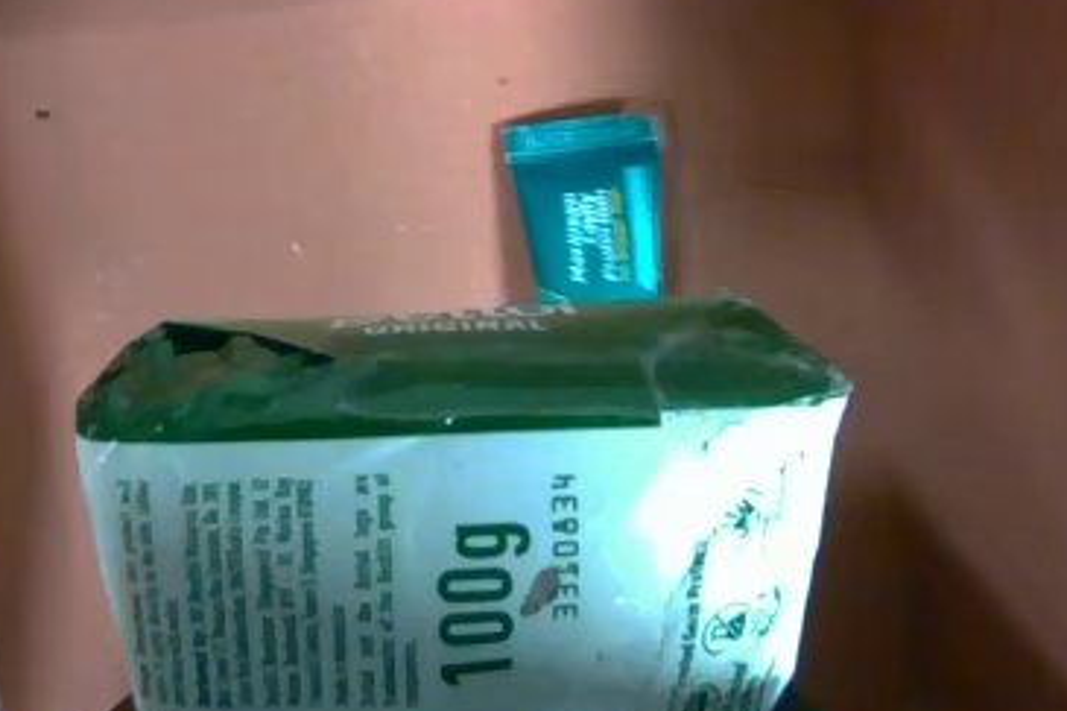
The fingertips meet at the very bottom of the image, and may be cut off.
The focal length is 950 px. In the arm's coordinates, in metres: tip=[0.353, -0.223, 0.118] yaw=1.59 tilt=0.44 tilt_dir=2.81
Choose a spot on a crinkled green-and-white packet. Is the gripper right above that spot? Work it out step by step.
Crinkled green-and-white packet: pixel (460, 516)
Going straight down, the gripper lands at: (463, 682)
Offset right in the image ≈ -0.006 m
Offset up in the image ≈ 0.025 m
Image right, in the arm's axes = (cos(yaw), sin(yaw)) = (cos(1.59), sin(1.59)) = (-0.019, 1.000)
Image up, in the arm's axes = (-sin(yaw), cos(yaw)) = (-1.000, -0.019)
Move = offset right * image right + offset up * image up = -0.006 * (-0.019, 1.000) + 0.025 * (-1.000, -0.019) = (-0.025, -0.006) m
Target = tip + move = (0.353, -0.223) + (-0.025, -0.006) = (0.328, -0.229) m
Length of the move = sqrt((-0.025)^2 + (-0.006)^2) = 0.026 m
Lined up (within 0.02 m)? 0.026 >= 0.02, so no
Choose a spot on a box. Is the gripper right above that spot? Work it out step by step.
Box: pixel (173, 36)
Going straight down, the gripper lands at: (463, 682)
Offset right in the image ≈ -0.045 m
Offset up in the image ≈ 0.096 m
Image right, in the arm's axes = (cos(yaw), sin(yaw)) = (cos(1.59), sin(1.59)) = (-0.019, 1.000)
Image up, in the arm's axes = (-sin(yaw), cos(yaw)) = (-1.000, -0.019)
Move = offset right * image right + offset up * image up = -0.045 * (-0.019, 1.000) + 0.096 * (-1.000, -0.019) = (-0.095, -0.047) m
Target = tip + move = (0.353, -0.223) + (-0.095, -0.047) = (0.258, -0.270) m
Length of the move = sqrt((-0.095)^2 + (-0.047)^2) = 0.106 m
Lined up (within 0.02 m)? 0.106 >= 0.02, so no
